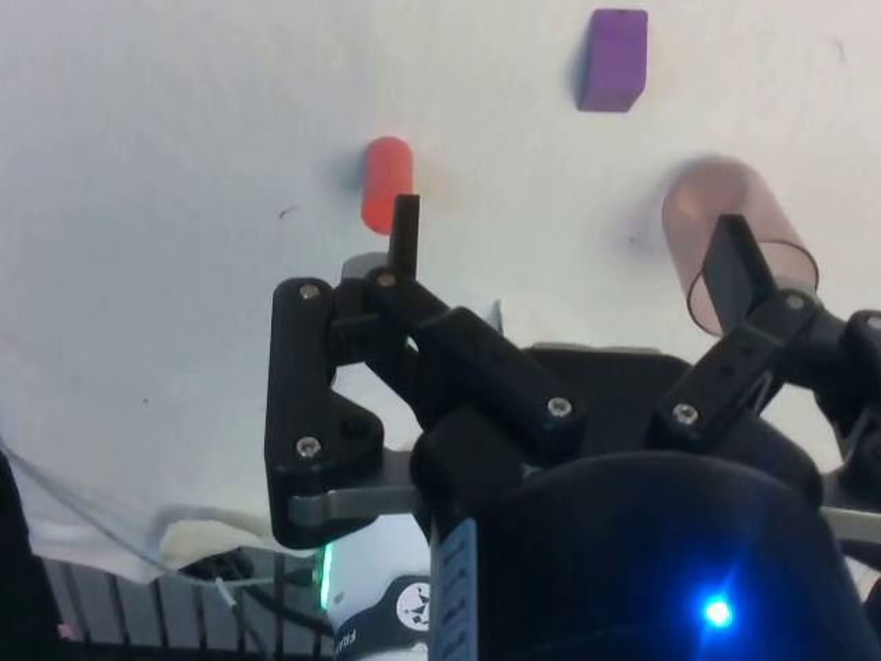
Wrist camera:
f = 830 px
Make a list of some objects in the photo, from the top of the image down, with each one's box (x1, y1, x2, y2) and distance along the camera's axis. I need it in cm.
purple block: [578, 10, 648, 112], 44.5 cm
red cylinder: [362, 136, 413, 235], 46.8 cm
clear pink plastic cup: [662, 158, 819, 335], 50.3 cm

